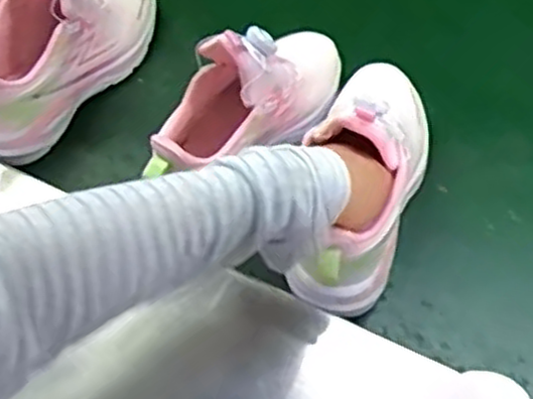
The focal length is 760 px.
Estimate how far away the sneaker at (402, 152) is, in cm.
62.2
